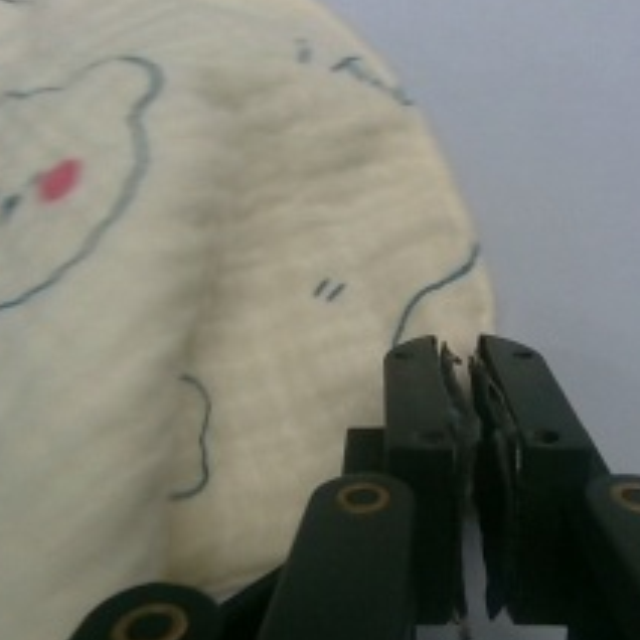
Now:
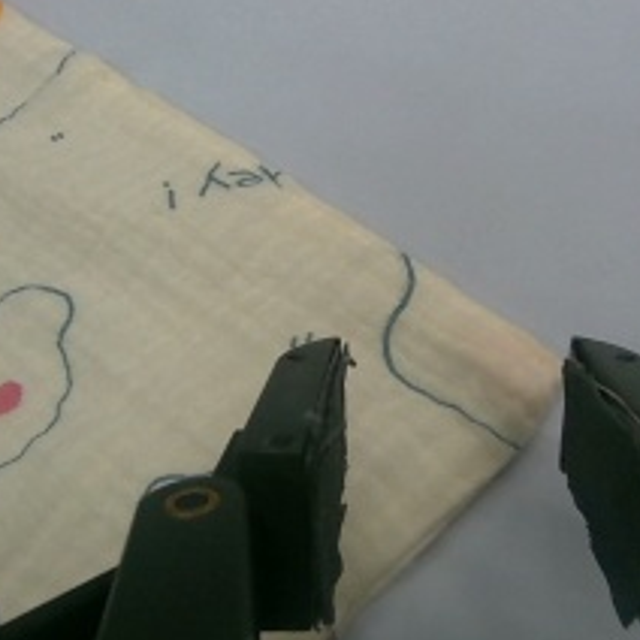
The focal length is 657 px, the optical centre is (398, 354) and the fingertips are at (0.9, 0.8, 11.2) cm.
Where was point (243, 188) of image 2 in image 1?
[373, 92]
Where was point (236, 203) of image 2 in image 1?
[364, 103]
